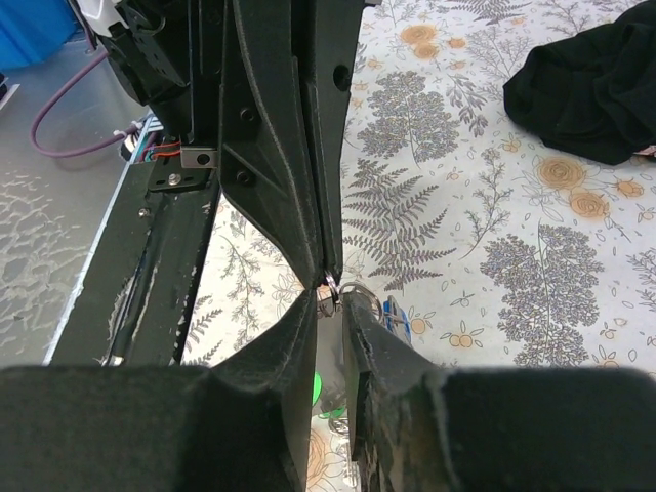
Is it the case that point [439, 145] is closer to the camera than point [201, 96]? (Y/N) -> N
What's the distance to point [632, 43] from the camera position? -> 324mm
How much distance separates the camera from point [437, 144]? -> 410mm
nearer the camera? point [548, 233] or point [131, 221] -> point [548, 233]
What's the distance between point [240, 58] and point [201, 96]? -> 33mm
